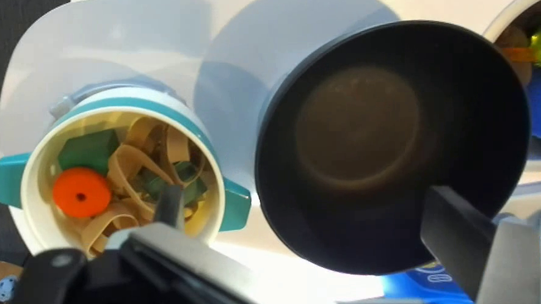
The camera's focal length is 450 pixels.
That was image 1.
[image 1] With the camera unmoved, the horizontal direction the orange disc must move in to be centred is right.
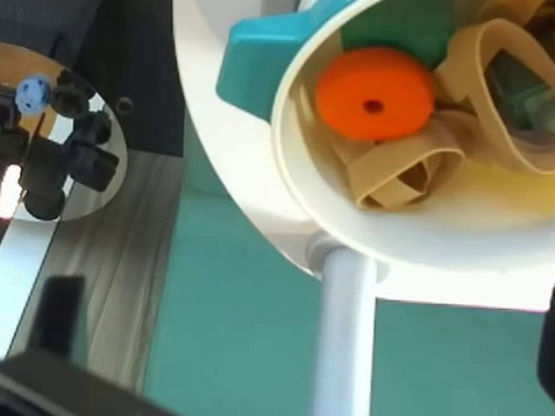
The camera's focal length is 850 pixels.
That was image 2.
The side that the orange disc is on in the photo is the right.
